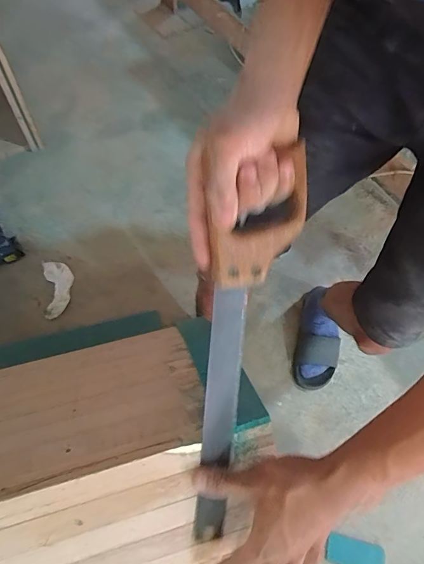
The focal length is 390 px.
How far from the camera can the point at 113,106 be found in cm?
146.2

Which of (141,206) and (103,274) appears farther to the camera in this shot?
(141,206)

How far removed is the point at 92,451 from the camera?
0.377 meters

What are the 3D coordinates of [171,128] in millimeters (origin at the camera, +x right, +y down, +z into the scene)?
(-151, -569, 1427)

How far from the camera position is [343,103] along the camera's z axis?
16.61 inches

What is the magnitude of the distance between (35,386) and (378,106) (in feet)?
1.770

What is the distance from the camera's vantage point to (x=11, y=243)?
42.11 inches

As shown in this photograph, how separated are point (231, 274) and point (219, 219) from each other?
49 millimetres

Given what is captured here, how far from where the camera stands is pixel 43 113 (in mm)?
1265

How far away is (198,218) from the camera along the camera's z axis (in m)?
0.333

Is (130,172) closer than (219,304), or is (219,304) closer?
(219,304)

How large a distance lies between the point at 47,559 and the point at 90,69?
159.4cm

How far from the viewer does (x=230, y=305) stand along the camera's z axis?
0.349 metres

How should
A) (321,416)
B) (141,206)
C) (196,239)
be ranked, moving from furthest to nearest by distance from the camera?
(141,206) → (321,416) → (196,239)

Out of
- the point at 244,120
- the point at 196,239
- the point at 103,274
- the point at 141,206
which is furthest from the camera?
the point at 141,206

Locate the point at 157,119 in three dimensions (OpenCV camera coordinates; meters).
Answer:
(-0.202, -0.600, 1.424)

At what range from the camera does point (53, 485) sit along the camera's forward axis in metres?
0.343

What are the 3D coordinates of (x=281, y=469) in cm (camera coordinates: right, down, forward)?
(6.0, 16.2, 33.3)

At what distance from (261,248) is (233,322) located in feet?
0.238

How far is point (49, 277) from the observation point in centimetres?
104.6

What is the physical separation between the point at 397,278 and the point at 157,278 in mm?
731

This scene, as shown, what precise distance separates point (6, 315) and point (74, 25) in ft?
4.105
